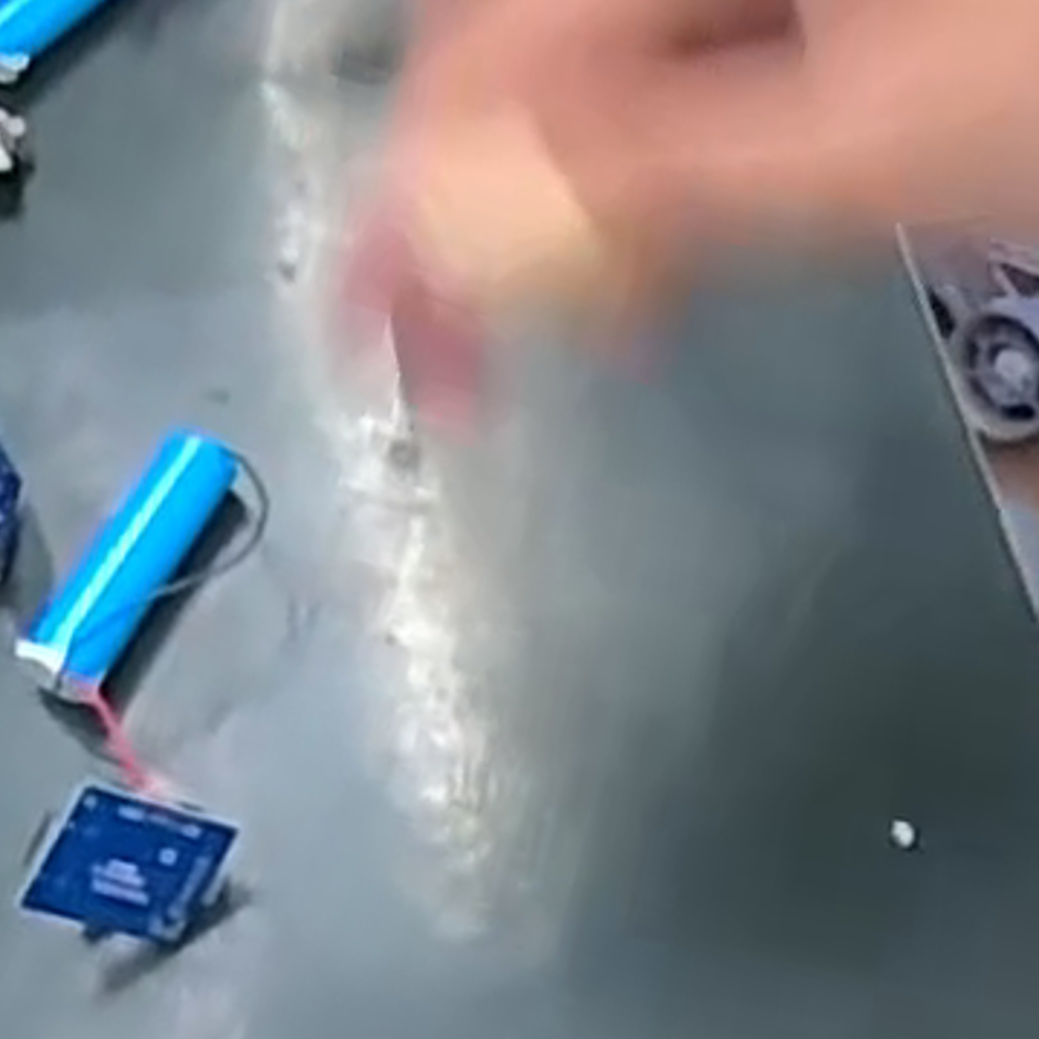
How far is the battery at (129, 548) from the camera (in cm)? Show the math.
Edge pixels: (224, 442), (44, 692)
Physical size ≈ 5.5 cm
Size in the image = √((224 − 44)² + (692 − 442)²) = 308 px
Focal length ≈ 1970 px
Distance from the camera = focal length × physical size ÷ size in the image = 1970 × 5.5 ÷ 308 = 35.2 cm
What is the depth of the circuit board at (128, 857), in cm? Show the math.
Edge pixels: (39, 845), (220, 898)
Physical size ≈ 2.9 cm
Size in the image = √((220 − 39)² + (898 − 845)²) = 189 px
Distance from the camera = focal length × physical size ÷ size in the image = 1970 × 2.9 ÷ 189 = 30.2 cm
